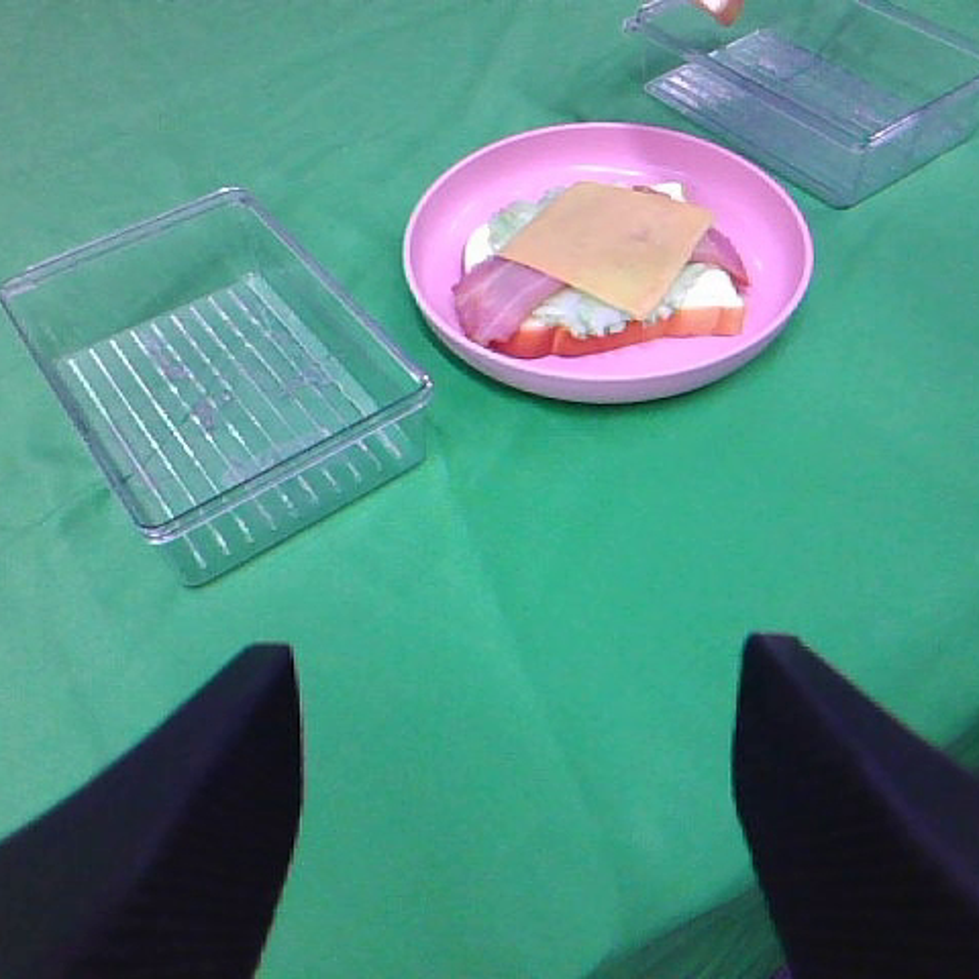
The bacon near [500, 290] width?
44 millimetres
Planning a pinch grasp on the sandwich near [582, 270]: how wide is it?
145 millimetres
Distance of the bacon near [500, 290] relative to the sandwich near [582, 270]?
42 millimetres
